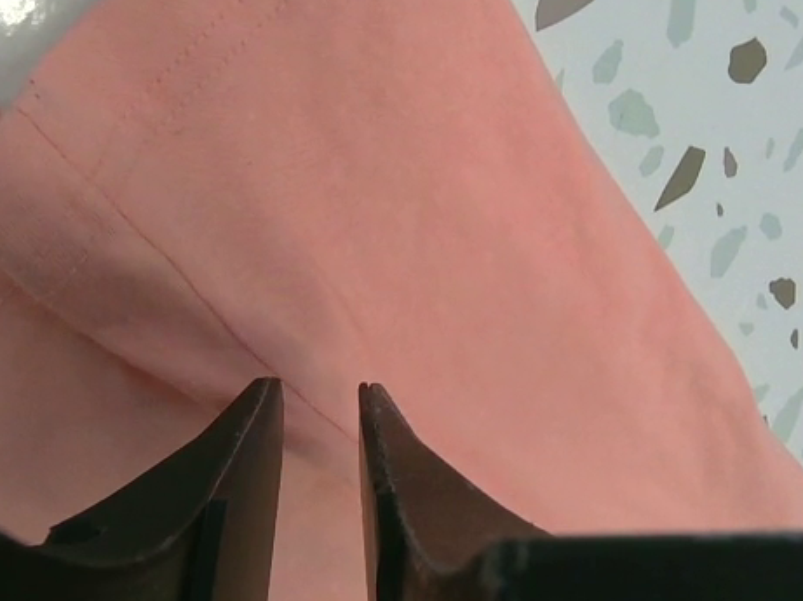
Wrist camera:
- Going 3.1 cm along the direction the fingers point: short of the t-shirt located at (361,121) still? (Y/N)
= Y
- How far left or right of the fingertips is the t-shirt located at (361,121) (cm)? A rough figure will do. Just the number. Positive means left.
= -1
